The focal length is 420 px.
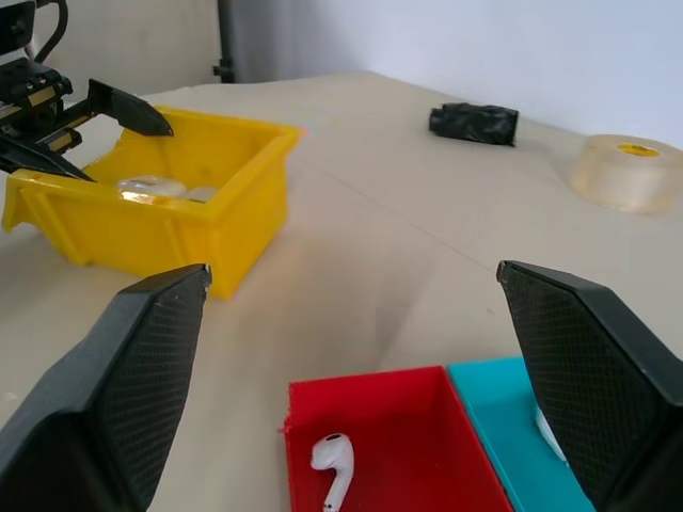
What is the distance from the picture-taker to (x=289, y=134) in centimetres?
32.2

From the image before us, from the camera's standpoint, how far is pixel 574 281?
0.258ft

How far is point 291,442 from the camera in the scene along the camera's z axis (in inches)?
7.72

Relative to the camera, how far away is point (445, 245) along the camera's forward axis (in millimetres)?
353

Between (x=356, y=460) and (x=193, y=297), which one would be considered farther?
(x=356, y=460)

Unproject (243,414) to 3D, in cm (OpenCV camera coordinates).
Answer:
(-4.6, 8.0, 21.0)

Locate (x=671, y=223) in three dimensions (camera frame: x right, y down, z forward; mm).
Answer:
(320, -30, 395)

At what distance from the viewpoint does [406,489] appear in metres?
0.181

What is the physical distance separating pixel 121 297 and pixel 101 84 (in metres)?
0.305

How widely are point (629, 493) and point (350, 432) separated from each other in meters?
0.152

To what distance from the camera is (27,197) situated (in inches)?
10.26

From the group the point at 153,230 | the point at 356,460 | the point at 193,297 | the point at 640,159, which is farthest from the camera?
the point at 640,159

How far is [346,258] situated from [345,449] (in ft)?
0.558

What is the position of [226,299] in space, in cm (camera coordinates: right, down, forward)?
(-7.4, 3.0, 28.4)

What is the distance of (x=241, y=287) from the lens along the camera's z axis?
298 millimetres

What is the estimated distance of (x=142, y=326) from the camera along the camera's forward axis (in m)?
0.067

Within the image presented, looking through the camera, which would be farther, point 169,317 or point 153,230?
point 153,230

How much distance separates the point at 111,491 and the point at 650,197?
0.504m

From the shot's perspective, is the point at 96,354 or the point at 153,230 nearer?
the point at 96,354

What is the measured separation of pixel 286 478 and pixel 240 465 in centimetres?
2.2

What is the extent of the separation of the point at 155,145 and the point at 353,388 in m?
0.278

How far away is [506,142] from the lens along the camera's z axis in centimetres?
57.3

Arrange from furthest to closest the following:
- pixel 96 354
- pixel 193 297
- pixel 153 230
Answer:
pixel 153 230 > pixel 193 297 > pixel 96 354
